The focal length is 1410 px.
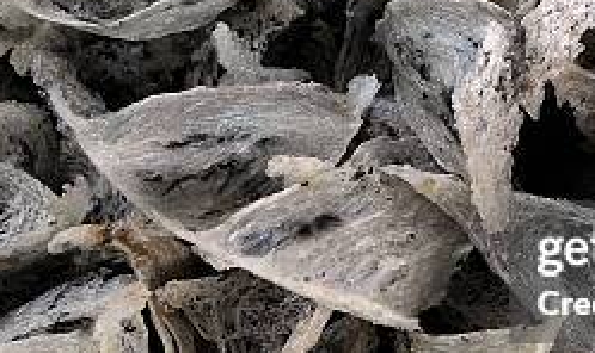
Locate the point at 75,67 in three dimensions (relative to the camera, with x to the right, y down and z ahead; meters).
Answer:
(-0.07, -0.03, 0.45)

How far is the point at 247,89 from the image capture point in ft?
1.28

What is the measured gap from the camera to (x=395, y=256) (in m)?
0.36

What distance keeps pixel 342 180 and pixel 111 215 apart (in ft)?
0.25

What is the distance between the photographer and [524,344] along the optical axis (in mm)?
345

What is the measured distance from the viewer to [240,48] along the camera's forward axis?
43cm

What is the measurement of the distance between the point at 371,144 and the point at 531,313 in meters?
0.06

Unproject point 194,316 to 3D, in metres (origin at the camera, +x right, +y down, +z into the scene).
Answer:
(-0.03, 0.04, 0.37)

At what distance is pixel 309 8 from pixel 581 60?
0.10m

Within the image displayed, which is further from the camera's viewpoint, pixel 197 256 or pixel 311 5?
pixel 311 5

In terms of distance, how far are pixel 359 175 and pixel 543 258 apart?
0.05 meters

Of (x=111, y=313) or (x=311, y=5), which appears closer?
(x=111, y=313)

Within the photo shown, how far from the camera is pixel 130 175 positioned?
1.24 feet

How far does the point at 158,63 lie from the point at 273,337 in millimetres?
119

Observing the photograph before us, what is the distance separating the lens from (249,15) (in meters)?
0.45

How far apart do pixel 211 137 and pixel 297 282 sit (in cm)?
6

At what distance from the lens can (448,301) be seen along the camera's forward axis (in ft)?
1.25

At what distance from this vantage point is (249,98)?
1.28 feet

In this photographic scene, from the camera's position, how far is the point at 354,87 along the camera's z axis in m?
0.40

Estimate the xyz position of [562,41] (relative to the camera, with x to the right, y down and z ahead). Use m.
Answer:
(0.07, -0.04, 0.38)

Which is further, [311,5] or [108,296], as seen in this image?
[311,5]
